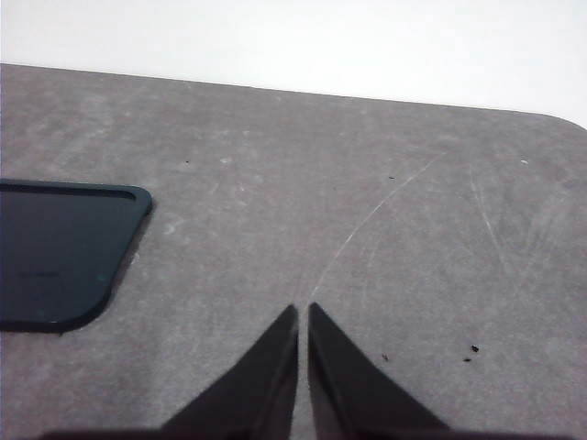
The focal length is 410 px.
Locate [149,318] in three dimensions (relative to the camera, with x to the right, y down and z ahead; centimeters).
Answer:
(-9.6, 6.3, 26.2)

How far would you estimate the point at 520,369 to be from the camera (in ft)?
0.857

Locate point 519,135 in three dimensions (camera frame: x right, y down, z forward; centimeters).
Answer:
(33.4, -12.8, 63.6)

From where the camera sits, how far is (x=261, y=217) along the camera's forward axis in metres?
0.372

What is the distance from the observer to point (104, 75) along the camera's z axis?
65.3 cm

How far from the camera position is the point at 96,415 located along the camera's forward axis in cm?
20.7

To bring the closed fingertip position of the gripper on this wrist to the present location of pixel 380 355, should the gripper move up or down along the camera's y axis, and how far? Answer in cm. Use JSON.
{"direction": "down", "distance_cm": 5.5}

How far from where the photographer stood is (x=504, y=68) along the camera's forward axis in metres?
0.681

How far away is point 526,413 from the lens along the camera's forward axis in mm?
235

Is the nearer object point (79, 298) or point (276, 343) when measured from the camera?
point (276, 343)

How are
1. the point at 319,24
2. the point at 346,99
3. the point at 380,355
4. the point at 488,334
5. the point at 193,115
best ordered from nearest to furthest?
the point at 380,355 → the point at 488,334 → the point at 193,115 → the point at 319,24 → the point at 346,99

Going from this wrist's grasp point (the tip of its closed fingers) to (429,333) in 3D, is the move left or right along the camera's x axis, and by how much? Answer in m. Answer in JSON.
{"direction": "right", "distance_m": 0.085}

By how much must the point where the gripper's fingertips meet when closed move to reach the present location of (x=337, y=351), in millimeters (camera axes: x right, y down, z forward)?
(7, 0, -31)

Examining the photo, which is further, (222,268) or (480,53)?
(480,53)

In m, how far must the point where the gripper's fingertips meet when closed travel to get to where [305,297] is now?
0.172

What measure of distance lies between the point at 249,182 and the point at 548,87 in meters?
0.577

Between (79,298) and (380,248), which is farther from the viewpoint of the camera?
(380,248)

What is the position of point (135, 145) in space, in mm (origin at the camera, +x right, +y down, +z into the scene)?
(-185, -82, 463)

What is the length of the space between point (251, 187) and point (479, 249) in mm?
221

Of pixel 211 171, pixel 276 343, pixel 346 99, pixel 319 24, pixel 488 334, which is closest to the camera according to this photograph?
pixel 276 343

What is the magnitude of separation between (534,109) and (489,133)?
0.164 meters

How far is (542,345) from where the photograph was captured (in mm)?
281

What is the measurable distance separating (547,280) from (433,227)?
10.1 centimetres

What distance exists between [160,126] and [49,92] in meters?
0.188

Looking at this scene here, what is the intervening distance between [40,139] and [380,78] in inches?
19.63

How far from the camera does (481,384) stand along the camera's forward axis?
0.816 feet

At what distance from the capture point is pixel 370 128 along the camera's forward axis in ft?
1.938
